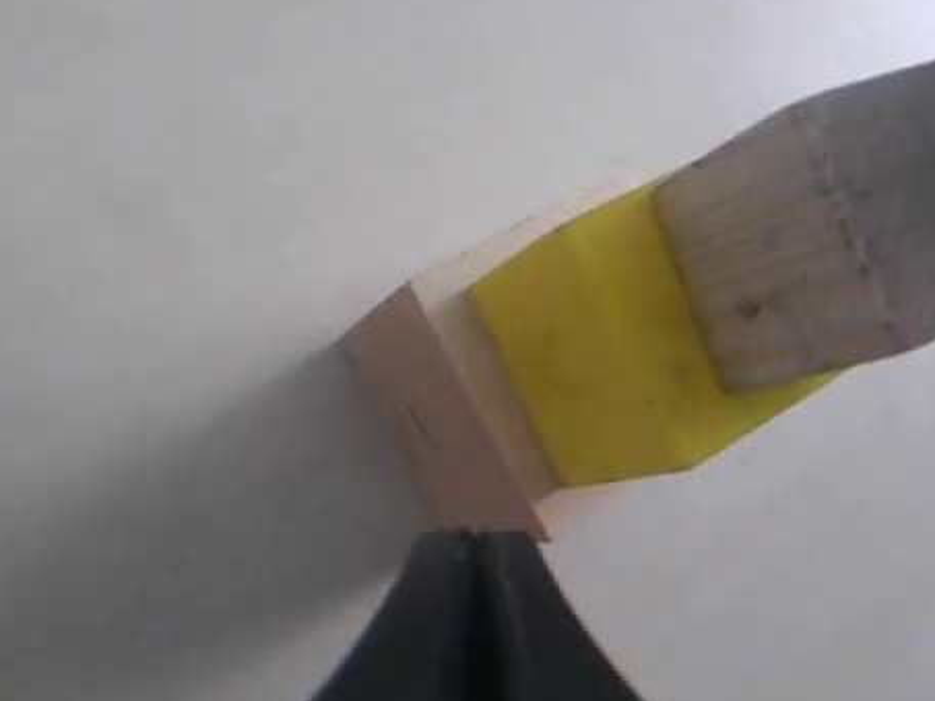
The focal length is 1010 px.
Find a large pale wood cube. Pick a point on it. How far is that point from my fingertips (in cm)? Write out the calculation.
Where the fingertips would meet: at (487, 607), depth ≈ 12.0 cm
Large pale wood cube: at (874, 219), depth ≈ 17.8 cm
Forward = object depth − fingertip depth = 17.8 − 12.0 = 5.8 cm
Right of the fingertips ≈ 6.8 cm
Down from the fingertips ≈ -5.2 cm
Distance = √(forward² + right² + down²) = √(5.8² + 6.8² + (-5.2)²) = 10.3 cm
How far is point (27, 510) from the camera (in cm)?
29.4
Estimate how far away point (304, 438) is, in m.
0.324
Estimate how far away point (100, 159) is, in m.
0.319
